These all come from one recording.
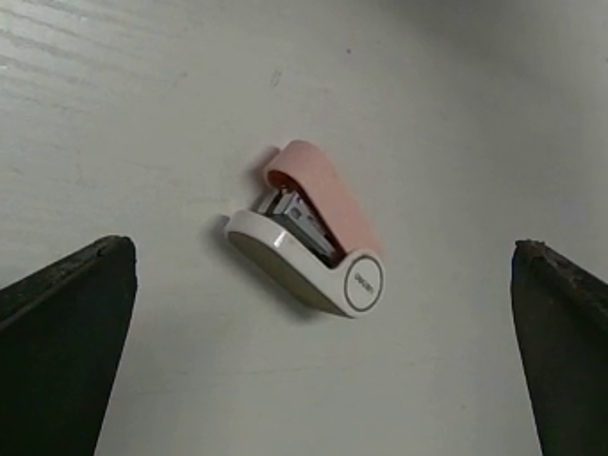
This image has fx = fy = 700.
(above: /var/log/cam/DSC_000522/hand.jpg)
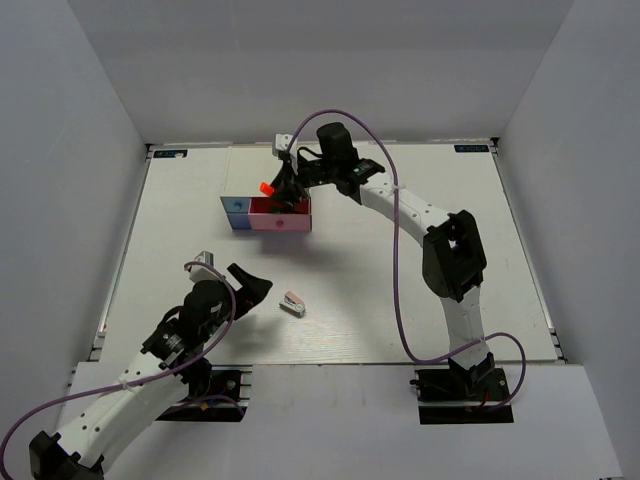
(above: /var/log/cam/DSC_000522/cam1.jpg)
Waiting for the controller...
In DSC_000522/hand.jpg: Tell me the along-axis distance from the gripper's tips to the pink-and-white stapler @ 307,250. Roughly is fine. The pink-and-white stapler @ 307,250 is 0.05 m ahead.
